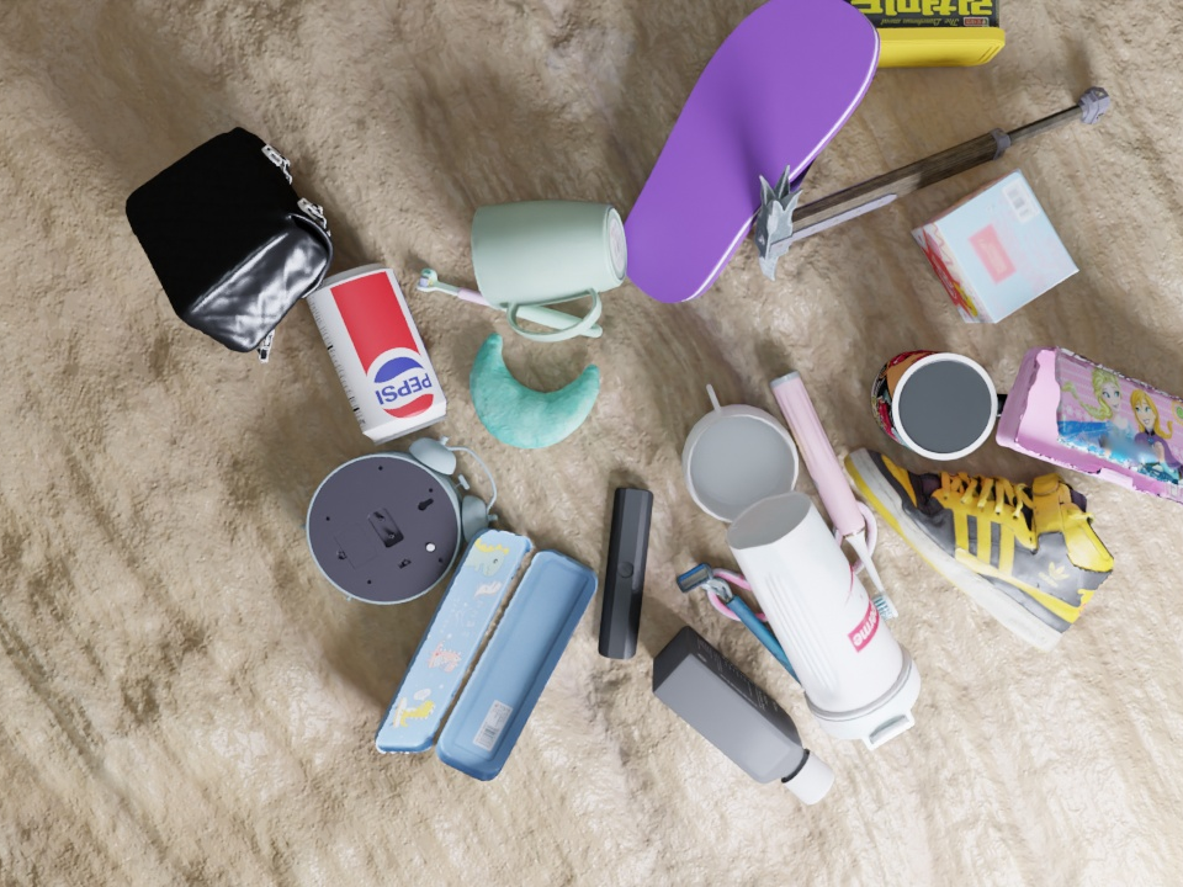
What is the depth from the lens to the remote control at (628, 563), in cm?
95.5
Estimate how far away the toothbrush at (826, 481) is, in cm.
93.7
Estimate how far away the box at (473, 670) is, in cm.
94.7
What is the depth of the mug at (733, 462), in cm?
92.1
